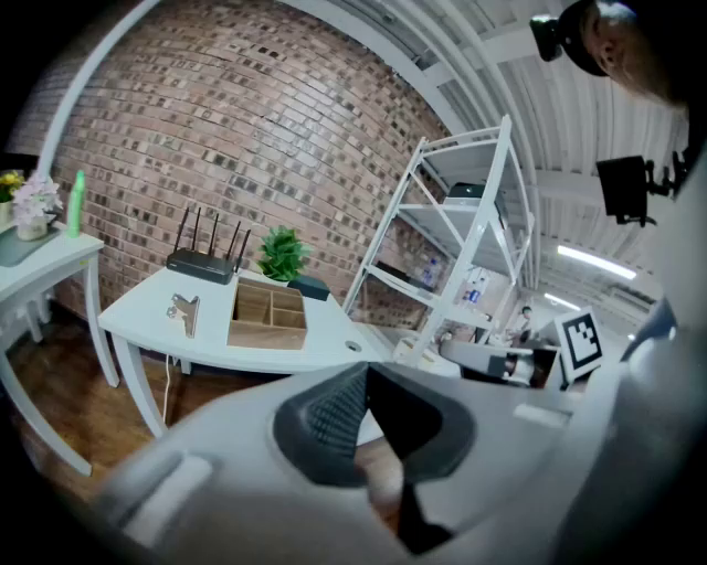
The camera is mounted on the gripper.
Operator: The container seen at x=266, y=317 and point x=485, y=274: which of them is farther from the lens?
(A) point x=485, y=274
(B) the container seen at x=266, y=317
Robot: (A) point x=485, y=274
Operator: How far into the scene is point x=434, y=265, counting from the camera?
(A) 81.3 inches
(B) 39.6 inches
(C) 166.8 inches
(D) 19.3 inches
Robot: (B) 39.6 inches
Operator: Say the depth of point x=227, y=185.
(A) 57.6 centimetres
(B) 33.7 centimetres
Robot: (A) 57.6 centimetres
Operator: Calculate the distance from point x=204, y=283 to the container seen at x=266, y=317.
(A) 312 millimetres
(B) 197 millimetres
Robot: (A) 312 millimetres
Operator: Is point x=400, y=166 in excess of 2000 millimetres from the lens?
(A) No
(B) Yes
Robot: (A) No
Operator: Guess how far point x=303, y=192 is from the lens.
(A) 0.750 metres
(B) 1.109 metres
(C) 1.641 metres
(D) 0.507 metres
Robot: (A) 0.750 metres
